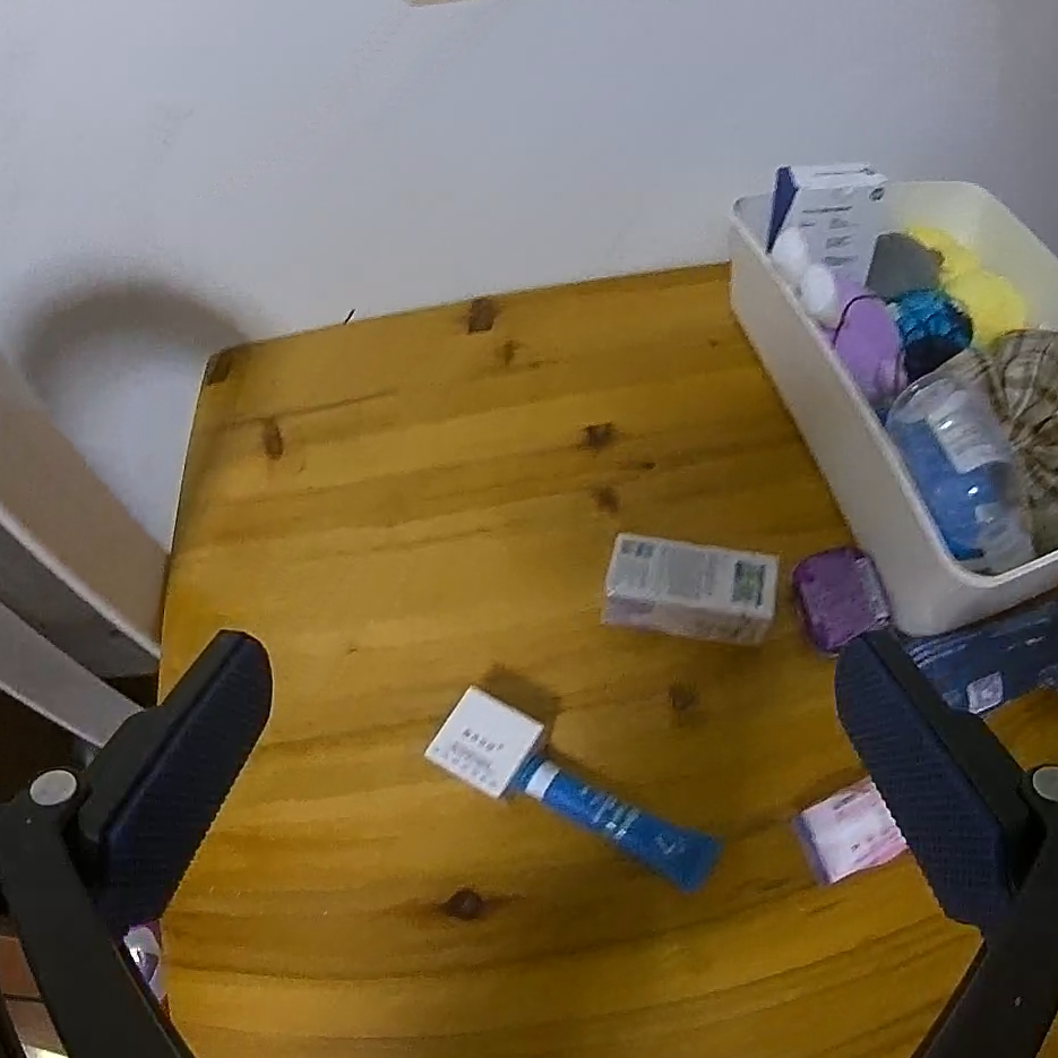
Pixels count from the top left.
Does the dark blue pack lie within pixel columns width / 2 to width?
Options: no | yes
Answer: yes
If a wiper moved rightward across the whole photo, which would it pass later, the pink packet at (846, 831) or the blue tube?
Options: the pink packet | the blue tube
Answer: the pink packet
After a quarter turn to the right, which edge would the dark blue pack be closer to, the top or bottom?
Options: bottom | top
Answer: bottom
Would you need to add to the purple tin at (837, 599)'s x-coordinate to reach the centre's x?
Options: no | yes
Answer: no
If the photo were rotated 90 degrees counterclockwise, would the pink packet at (846, 831) appear below or above the blue tube?
Options: above | below
Answer: above
